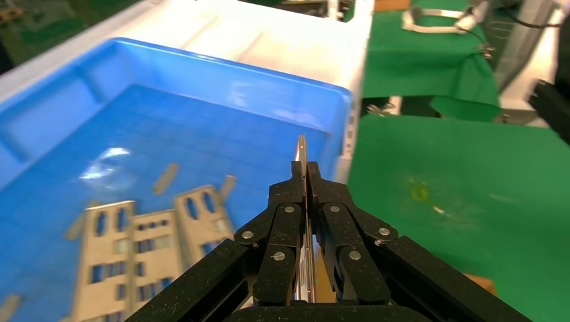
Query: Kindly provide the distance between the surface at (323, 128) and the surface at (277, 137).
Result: 6.7 centimetres.
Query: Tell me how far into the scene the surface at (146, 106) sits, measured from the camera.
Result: 42.5 centimetres.
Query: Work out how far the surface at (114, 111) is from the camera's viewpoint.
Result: 41.1 centimetres.
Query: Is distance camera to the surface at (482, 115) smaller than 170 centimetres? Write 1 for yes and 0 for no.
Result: 1
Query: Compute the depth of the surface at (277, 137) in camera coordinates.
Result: 39.9 centimetres.
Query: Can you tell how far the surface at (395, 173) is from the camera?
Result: 69.7 centimetres.
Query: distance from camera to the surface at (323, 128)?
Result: 41.2 centimetres.
